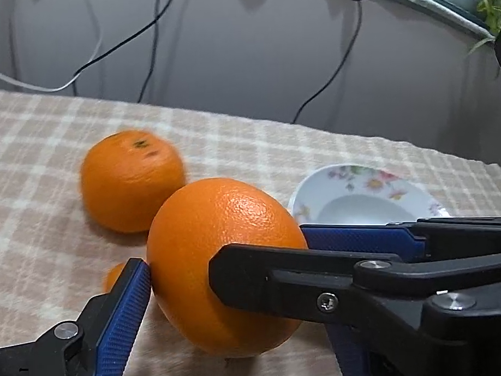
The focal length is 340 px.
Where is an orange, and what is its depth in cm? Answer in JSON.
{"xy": [134, 170], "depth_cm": 20.0}
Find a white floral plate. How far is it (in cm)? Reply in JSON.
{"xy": [340, 195], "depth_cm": 27.3}
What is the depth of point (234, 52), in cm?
47.7
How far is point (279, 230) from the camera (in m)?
0.119
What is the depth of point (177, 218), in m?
0.117
